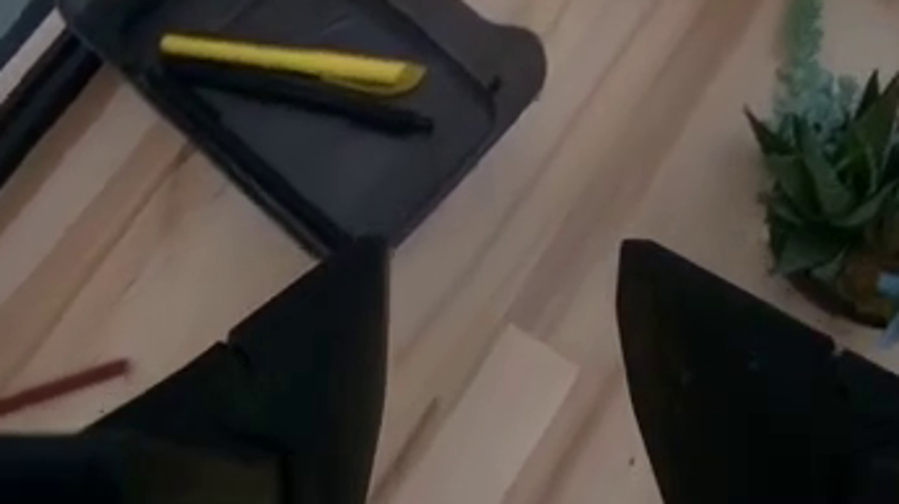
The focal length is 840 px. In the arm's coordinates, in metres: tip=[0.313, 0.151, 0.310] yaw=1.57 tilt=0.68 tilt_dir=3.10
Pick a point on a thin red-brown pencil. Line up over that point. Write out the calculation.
Thin red-brown pencil: pixel (48, 390)
Spot straight below the gripper: (444, 391)
Gap right in the picture ≈ -0.191 m
Gap up in the picture ≈ -0.002 m
Picture right, in the arm's axes = (cos(yaw), sin(yaw)) = (cos(1.57), sin(1.57)) = (0.001, 1.000)
Picture up, in the arm's axes = (-sin(yaw), cos(yaw)) = (-1.000, 0.001)
Move = gap right × picture right + gap up × picture up = -0.191 × (0.001, 1.000) + (-0.002) × (-1.000, 0.001) = (0.002, -0.191) m
New position = tip + move = (0.313, 0.151) + (0.002, -0.191) = (0.315, -0.040) m
Distance to move = √(0.002² + (-0.191)²) = 0.191 m
Lined up before moving (within 0.02 m)? 0.191 ≥ 0.02, so no
